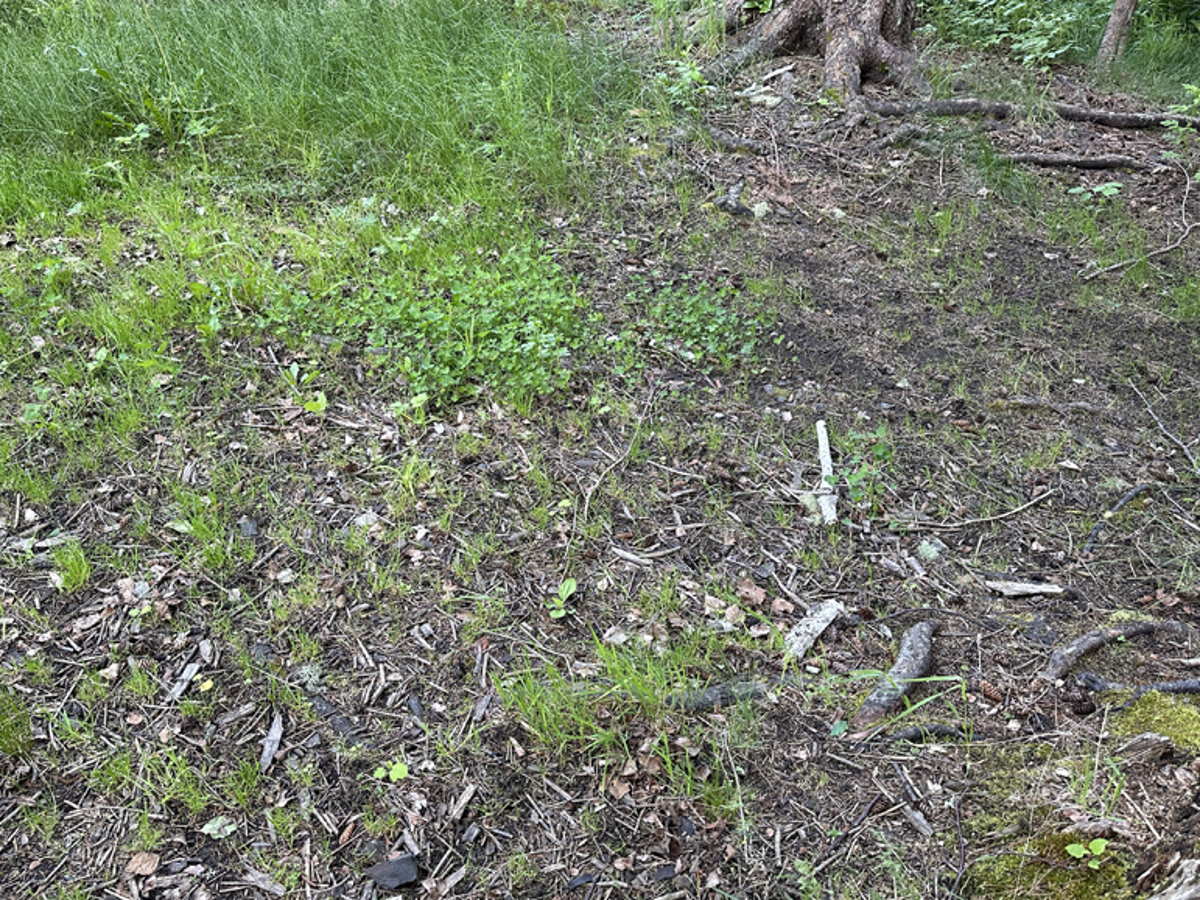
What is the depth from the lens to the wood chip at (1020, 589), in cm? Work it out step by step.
Edges: (986, 587), (1065, 589)
Actual span parallel to the image plane ≈ 28.5 cm
Span in the image = √((1065 − 986)² + (589 − 587)²) = 79 px
Focal length ≈ 880 px
Depth = focal length × actual span / span in the image = 880 × 28.5 / 79 = 317.5 cm
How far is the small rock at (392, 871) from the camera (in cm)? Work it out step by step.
Edges: (367, 876), (417, 858)
Actual span parallel to the image plane ≈ 15.0 cm
Span in the image = √((417 − 367)² + (876 − 858)²) = 53 px
Depth = focal length × actual span / span in the image = 880 × 15.0 / 53 = 249.1 cm
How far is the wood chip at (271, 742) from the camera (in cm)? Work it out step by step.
Edges: (282, 716), (261, 768)
Actual span parallel to the image plane ≈ 18.1 cm
Span in the image = √((282 − 261)² + (768 − 716)²) = 56 px
Depth = focal length × actual span / span in the image = 880 × 18.1 / 56 = 284.4 cm
